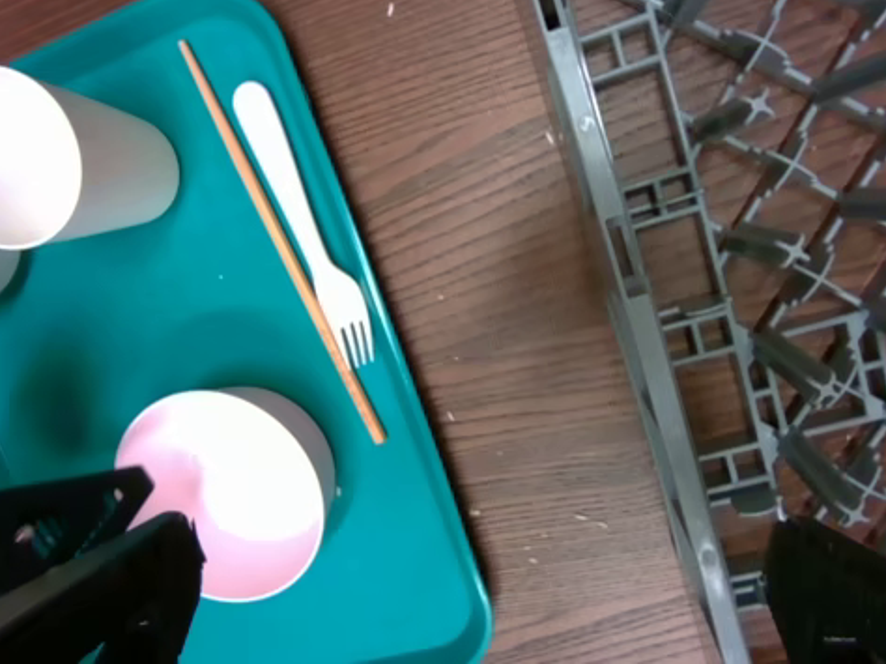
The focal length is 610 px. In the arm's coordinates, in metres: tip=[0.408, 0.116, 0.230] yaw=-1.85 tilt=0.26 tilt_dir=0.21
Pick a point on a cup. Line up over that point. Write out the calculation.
Cup: at (53, 169)
Spot straight below the gripper: (538, 302)
Offset right in the picture ~ -0.211 m
Offset up in the picture ~ 0.065 m
Picture right, in the arm's axes = (cos(yaw), sin(yaw)) = (cos(-1.85), sin(-1.85)) = (-0.276, -0.961)
Picture up, in the arm's axes = (-sin(yaw), cos(yaw)) = (0.961, -0.276)
Move = offset right * picture right + offset up * picture up = -0.211 * (-0.276, -0.961) + 0.065 * (0.961, -0.276) = (0.121, 0.185) m
Goal = tip + move = (0.408, 0.116) + (0.121, 0.185) = (0.529, 0.301) m
Distance to move = sqrt(0.121**2 + 0.185**2) = 0.221 m
Already lined up (within 0.02 m)? 0.221 >= 0.02, so no
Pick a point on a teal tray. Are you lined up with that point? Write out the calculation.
Teal tray: at (144, 311)
Spot straight below the gripper: (538, 302)
Offset right in the picture ~ -0.230 m
Offset up in the picture ~ -0.012 m
Picture right, in the arm's axes = (cos(yaw), sin(yaw)) = (cos(-1.85), sin(-1.85)) = (-0.276, -0.961)
Picture up, in the arm's axes = (-sin(yaw), cos(yaw)) = (0.961, -0.276)
Move = offset right * picture right + offset up * picture up = -0.230 * (-0.276, -0.961) + (-0.012) * (0.961, -0.276) = (0.052, 0.224) m
Goal = tip + move = (0.408, 0.116) + (0.052, 0.224) = (0.460, 0.340) m
Distance to move = sqrt(0.052**2 + 0.224**2) = 0.230 m
Lined up (within 0.02 m)? 0.230 >= 0.02, so no
